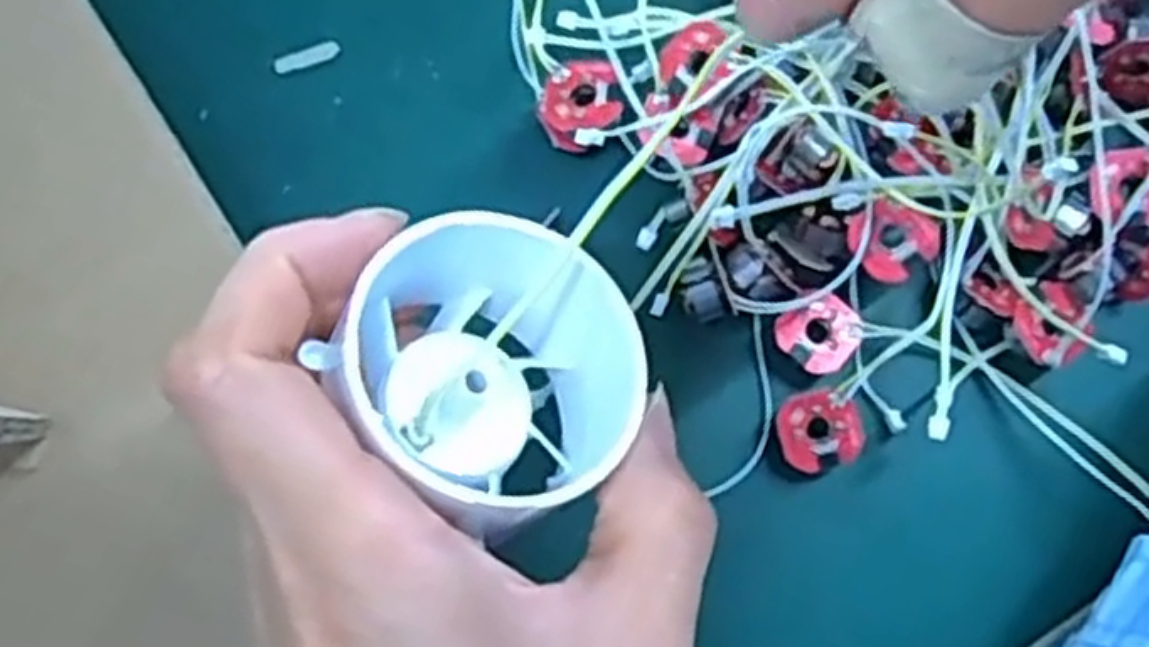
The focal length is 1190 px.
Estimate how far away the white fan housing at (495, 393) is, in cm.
20.9
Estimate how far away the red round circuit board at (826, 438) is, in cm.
29.5
